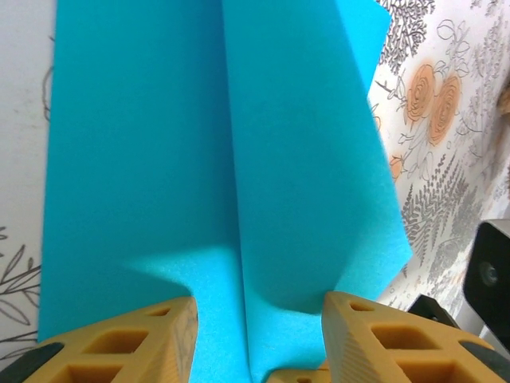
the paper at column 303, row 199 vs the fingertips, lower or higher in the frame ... higher
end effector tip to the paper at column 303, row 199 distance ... 37 mm
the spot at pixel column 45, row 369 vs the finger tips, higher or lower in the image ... lower
